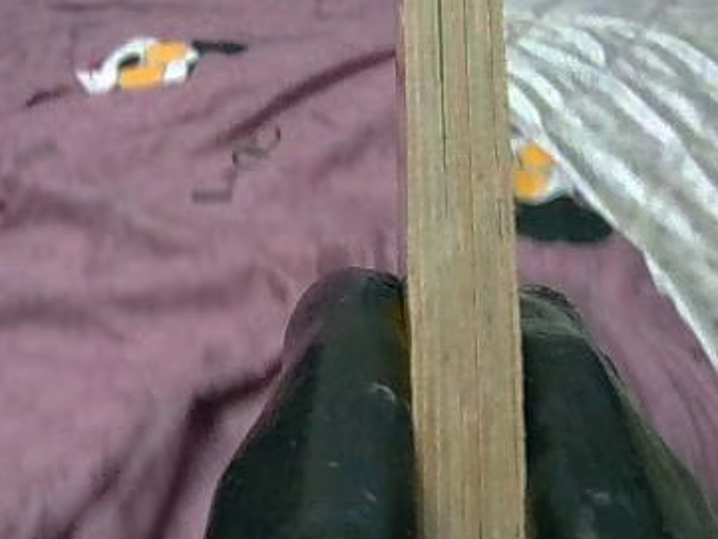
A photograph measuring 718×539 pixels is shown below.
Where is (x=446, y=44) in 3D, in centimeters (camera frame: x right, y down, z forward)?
(0.8, -2.1, 7.7)

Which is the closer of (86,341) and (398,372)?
(398,372)

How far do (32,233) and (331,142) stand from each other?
175 mm

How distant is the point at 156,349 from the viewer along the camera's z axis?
0.357 m

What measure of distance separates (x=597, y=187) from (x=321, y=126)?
172 mm

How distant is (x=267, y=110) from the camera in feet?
1.739

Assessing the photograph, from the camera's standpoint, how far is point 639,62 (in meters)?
0.593

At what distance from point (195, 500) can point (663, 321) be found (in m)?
0.210

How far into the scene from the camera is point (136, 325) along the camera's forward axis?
1.216ft

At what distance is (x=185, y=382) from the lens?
280 mm

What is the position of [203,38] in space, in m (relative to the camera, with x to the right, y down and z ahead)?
(-0.128, -0.189, 0.666)

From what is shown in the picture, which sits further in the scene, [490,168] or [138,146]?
[138,146]

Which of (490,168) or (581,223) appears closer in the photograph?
(490,168)

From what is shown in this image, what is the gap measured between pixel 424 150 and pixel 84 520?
207mm

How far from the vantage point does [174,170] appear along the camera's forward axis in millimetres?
483

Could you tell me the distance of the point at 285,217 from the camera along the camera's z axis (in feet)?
1.398

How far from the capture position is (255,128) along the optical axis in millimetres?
520

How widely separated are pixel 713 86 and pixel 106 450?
0.471 metres

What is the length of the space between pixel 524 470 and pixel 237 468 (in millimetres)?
24

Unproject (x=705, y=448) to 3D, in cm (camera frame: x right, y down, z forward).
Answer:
(11.7, 6.1, 27.1)

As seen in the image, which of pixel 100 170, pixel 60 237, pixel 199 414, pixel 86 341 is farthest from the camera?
pixel 100 170

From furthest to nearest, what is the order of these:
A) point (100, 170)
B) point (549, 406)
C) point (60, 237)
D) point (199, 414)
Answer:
point (100, 170) > point (60, 237) > point (199, 414) > point (549, 406)

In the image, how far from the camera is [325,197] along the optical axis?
0.439m
